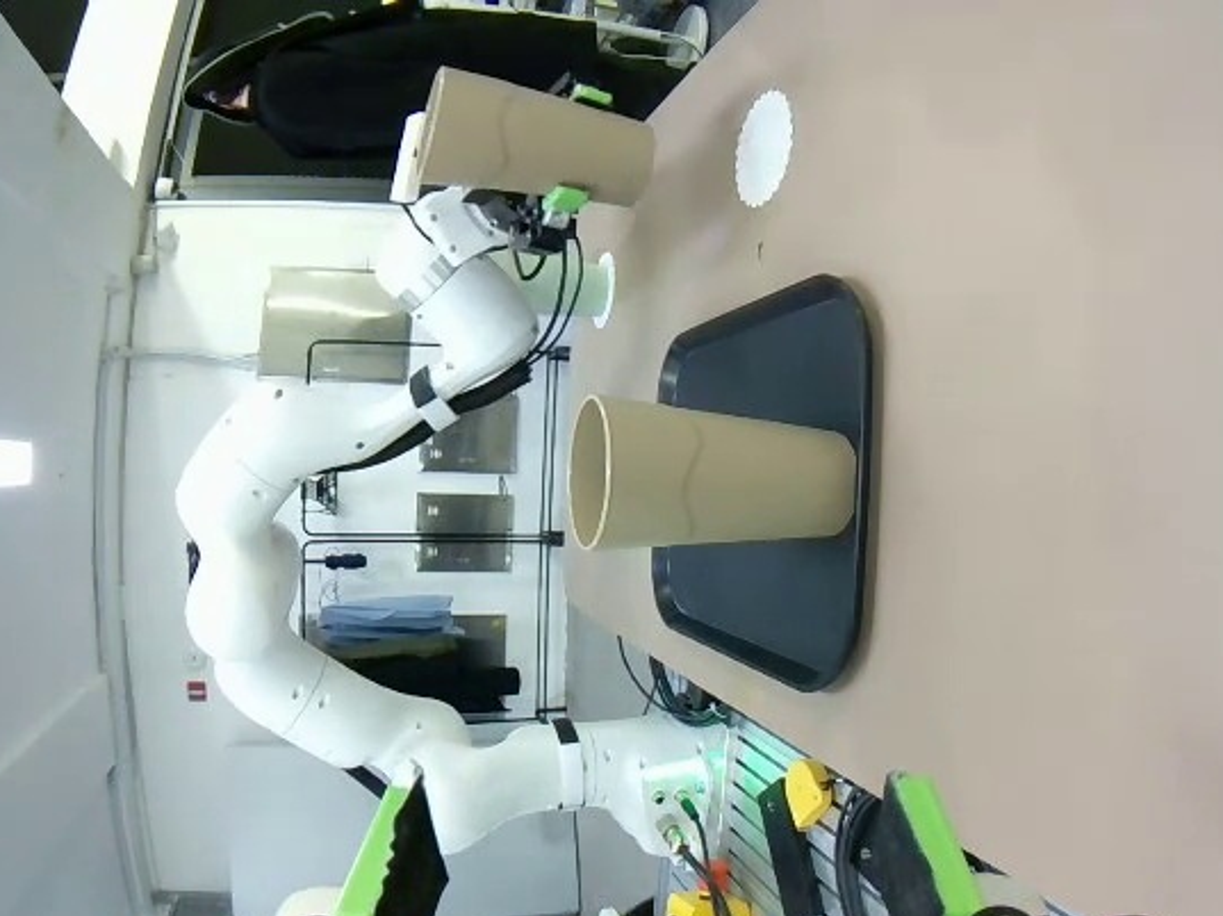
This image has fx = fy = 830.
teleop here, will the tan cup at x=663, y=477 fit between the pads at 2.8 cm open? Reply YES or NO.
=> NO
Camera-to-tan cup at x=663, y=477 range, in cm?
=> about 42.7 cm
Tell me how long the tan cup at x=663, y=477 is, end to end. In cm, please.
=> about 16.9 cm
